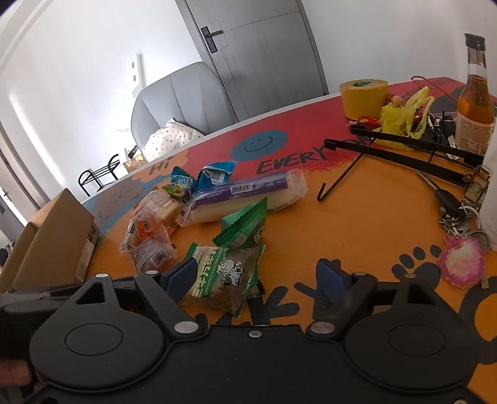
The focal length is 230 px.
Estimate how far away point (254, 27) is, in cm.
138.5
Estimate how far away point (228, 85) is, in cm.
169.0
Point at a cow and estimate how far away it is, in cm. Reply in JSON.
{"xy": [224, 273], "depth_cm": 16.7}
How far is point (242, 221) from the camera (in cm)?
17.8
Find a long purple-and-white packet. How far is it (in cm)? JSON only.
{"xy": [245, 195], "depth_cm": 22.2}
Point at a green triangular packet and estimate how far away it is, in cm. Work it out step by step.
Position in the image: (245, 224)
Opposite edges: (227, 215), (260, 230)
Apparent size = √((260 - 227)² + (230 - 215)²) = 36 px
Real size ≈ 2.9 cm
Distance = focal length × real size / apparent size = 230 × 2.9 / 36 = 18.5 cm
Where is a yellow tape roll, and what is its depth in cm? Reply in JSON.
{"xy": [363, 96], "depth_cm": 28.2}
